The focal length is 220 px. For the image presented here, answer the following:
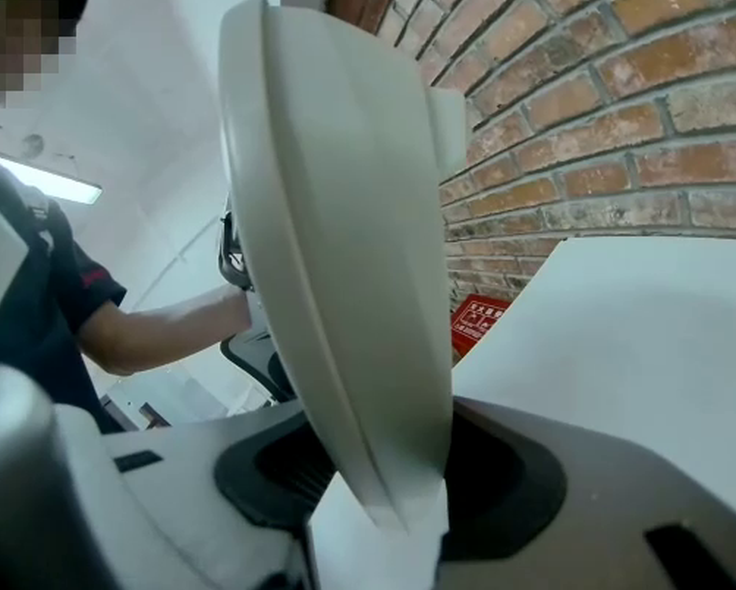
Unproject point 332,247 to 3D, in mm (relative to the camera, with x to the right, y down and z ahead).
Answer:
(-10, -13, 58)

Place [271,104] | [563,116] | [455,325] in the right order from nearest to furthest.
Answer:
1. [271,104]
2. [563,116]
3. [455,325]

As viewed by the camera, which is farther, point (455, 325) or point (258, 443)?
point (455, 325)

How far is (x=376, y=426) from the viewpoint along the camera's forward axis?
0.073m

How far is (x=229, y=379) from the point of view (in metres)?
2.379

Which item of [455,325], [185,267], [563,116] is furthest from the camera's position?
[185,267]

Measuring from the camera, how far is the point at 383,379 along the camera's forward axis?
0.070 metres

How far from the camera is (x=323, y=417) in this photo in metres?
0.071

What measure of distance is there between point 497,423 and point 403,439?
0.037 meters

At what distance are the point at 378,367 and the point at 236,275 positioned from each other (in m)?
0.171

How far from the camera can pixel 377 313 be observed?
0.065m

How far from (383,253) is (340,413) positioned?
0.177 feet

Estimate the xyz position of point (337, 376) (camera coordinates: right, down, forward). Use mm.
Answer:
(-9, 25, 66)

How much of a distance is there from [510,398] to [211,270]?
2.975 meters

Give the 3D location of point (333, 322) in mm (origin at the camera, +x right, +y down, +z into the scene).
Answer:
(-10, 8, 62)

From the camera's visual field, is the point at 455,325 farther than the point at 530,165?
Yes

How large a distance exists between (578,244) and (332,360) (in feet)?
1.405

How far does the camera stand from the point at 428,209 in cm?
6.3

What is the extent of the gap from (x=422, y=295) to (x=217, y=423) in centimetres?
8.7

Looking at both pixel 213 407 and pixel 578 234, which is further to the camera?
pixel 213 407

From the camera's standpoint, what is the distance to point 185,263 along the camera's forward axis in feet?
7.495

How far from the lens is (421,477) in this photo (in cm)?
8.7

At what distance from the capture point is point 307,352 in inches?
2.48
